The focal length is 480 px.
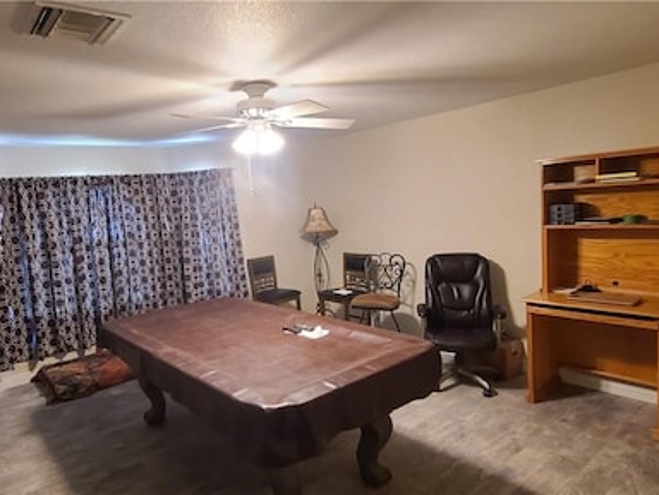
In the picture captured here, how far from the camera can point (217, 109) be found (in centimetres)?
324

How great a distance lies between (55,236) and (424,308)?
3324 millimetres

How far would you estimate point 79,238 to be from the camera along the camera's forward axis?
168 inches

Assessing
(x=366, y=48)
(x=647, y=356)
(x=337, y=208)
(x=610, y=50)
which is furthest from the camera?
(x=337, y=208)

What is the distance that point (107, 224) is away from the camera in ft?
14.7

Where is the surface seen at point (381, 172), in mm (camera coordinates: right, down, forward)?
(479, -729, 4829)

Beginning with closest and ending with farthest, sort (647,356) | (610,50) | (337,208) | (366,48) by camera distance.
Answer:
(366,48), (610,50), (647,356), (337,208)

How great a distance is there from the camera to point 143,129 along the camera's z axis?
3.82 metres

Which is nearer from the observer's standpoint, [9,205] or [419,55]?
[419,55]

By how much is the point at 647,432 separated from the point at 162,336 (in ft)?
9.52

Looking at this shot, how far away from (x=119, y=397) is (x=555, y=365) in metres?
3.37

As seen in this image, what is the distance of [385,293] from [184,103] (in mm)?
2818

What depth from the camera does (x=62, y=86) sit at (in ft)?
7.85

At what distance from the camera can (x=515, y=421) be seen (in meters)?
3.28

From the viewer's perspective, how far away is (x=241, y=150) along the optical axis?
2907mm

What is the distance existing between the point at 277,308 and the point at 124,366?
1781 millimetres

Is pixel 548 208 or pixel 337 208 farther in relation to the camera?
pixel 337 208

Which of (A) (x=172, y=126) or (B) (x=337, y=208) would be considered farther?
(B) (x=337, y=208)

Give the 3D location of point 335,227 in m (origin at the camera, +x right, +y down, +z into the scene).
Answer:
(0.04, -0.22, 5.35)

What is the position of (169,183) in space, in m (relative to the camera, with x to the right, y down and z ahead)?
(-1.70, -0.68, 4.86)

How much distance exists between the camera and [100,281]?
4415 mm

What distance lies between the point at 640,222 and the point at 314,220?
280cm

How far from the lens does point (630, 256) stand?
362 centimetres
